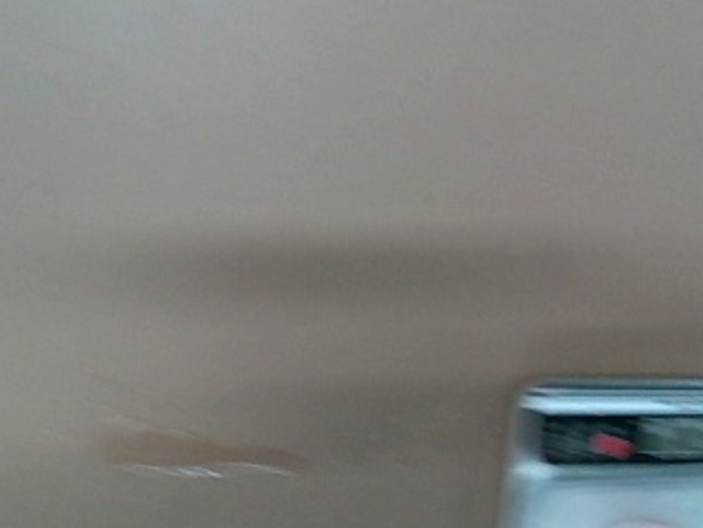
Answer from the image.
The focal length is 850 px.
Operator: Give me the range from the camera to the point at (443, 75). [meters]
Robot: 0.440 metres.
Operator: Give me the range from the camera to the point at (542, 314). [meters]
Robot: 0.477 metres.
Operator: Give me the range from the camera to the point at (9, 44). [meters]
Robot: 0.414 metres.
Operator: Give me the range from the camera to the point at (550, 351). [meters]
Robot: 0.483 metres.
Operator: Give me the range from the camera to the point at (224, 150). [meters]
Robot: 0.437 metres.
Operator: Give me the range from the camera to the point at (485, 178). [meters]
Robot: 0.455 metres.
